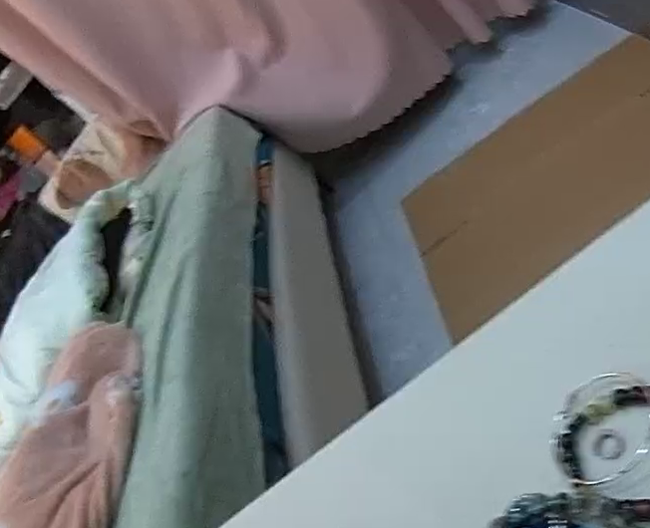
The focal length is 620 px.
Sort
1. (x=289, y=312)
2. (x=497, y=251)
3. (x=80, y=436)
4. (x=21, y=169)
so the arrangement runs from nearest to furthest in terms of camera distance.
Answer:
(x=80, y=436) → (x=289, y=312) → (x=497, y=251) → (x=21, y=169)

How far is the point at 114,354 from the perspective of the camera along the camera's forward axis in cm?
74.7

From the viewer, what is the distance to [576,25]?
4.470 ft

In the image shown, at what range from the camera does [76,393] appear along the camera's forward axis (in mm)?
701

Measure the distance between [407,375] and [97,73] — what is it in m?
1.067

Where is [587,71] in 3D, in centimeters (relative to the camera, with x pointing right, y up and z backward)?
(52.4, 44.2, -119.6)

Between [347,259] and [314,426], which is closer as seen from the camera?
[314,426]

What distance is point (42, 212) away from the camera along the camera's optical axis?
176.5 cm

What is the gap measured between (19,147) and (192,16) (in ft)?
2.434

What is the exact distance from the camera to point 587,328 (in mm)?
261

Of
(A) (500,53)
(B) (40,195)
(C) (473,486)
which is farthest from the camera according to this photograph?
(B) (40,195)

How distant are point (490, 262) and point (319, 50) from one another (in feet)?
2.381

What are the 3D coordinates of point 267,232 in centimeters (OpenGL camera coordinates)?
(-10.5, 5.9, -112.5)

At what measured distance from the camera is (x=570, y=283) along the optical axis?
285 millimetres

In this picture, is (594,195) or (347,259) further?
(347,259)

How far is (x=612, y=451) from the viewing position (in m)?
0.214

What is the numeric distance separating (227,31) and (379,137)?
52.0 centimetres

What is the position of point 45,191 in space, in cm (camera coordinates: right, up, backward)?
(-85.4, 26.6, -174.6)

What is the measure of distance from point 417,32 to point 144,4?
0.670m

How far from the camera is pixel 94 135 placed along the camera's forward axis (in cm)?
167.5

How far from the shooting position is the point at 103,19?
1385 mm

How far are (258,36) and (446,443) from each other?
1.352 meters
